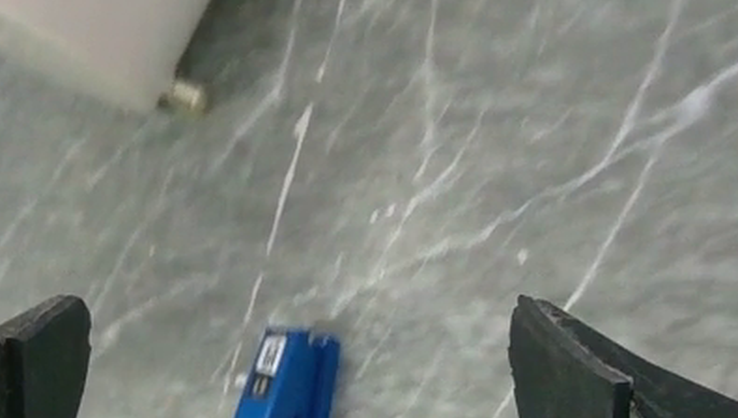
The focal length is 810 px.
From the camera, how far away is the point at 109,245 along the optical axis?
57.1cm

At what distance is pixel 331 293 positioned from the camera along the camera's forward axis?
0.459 metres

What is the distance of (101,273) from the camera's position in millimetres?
565

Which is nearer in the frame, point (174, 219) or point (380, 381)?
point (380, 381)

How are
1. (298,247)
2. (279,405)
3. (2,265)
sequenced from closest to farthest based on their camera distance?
1. (279,405)
2. (298,247)
3. (2,265)

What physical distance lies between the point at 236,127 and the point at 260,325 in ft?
0.480

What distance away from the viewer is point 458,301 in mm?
416

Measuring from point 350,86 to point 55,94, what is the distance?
0.308 metres

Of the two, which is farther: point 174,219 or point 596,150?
point 174,219

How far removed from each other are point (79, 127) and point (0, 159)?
100 millimetres

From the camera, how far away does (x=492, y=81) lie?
45.6 cm

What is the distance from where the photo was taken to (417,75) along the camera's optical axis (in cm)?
48.5

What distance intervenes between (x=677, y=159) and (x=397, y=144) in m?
0.156

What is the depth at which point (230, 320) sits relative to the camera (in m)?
0.488

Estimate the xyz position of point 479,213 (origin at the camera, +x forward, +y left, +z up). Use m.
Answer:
(0.429, -0.057, -0.002)

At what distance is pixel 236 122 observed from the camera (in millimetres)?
550

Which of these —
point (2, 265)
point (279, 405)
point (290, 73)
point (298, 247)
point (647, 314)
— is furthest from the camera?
point (2, 265)

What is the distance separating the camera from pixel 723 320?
350 millimetres

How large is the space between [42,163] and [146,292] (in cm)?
19.2

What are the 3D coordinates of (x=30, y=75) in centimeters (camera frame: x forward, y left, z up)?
(71.0, 30.3, 11.9)

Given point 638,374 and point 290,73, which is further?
point 290,73

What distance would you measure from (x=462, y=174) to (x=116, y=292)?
0.846 ft

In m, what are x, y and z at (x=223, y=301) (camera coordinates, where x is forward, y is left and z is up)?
(0.497, 0.090, -0.057)
